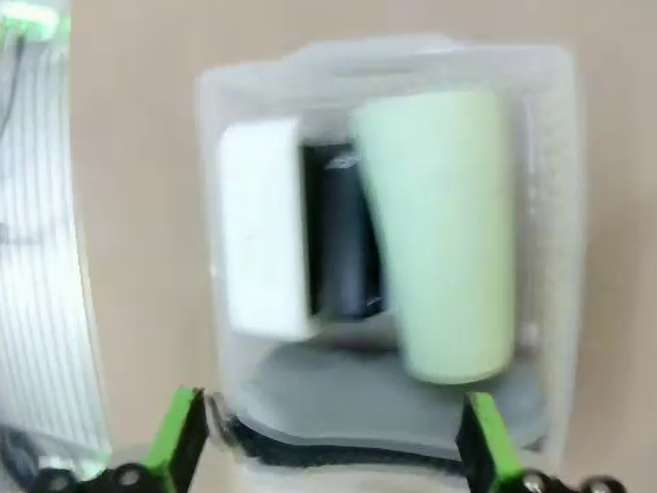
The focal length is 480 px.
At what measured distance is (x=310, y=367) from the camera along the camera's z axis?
0.937 feet

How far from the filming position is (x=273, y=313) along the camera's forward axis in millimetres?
279

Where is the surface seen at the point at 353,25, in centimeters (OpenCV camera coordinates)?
(1.9, -15.3, 31.2)

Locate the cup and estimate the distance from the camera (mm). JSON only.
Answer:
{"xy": [443, 231], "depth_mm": 233}

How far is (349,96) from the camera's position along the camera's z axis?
1.060ft

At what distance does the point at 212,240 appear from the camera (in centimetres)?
39.1

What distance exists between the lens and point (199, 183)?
0.39m

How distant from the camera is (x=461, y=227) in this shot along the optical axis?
9.12 inches

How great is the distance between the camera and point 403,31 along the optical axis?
300mm

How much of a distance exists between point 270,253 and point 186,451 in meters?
0.17

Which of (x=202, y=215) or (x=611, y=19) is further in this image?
(x=202, y=215)

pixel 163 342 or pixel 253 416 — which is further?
pixel 163 342

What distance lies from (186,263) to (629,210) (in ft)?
1.14

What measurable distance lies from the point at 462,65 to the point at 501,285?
0.475 ft

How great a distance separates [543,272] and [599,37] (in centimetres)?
15.6

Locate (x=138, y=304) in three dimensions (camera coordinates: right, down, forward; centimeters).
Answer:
(-18.3, 5.5, 43.9)

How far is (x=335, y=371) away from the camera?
0.28 meters

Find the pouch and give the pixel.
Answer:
[383,404]
